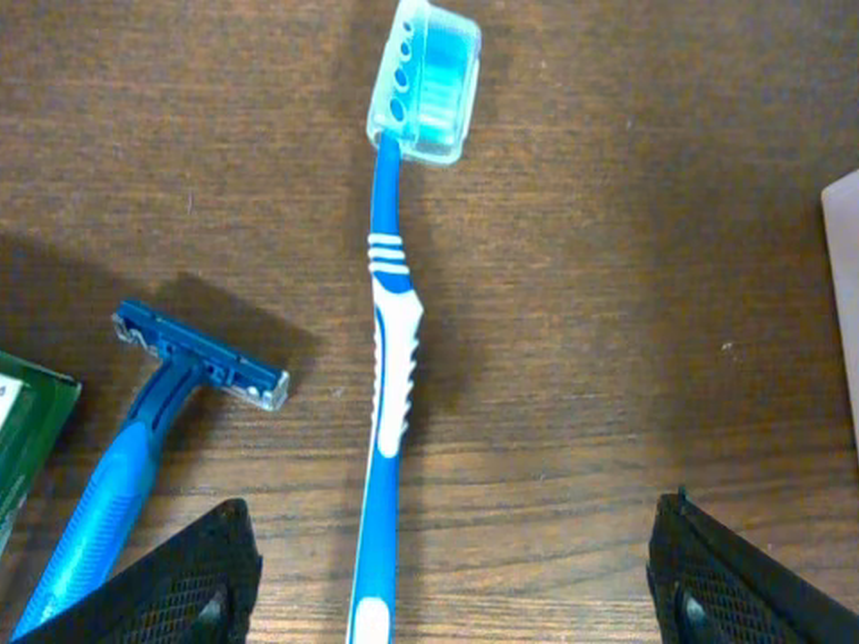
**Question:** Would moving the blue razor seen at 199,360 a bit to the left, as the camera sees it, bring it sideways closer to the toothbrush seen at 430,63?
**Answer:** No.

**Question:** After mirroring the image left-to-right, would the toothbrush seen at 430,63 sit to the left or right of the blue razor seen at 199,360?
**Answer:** Left.

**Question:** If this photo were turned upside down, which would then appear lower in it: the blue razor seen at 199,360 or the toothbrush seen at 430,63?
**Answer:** The toothbrush.

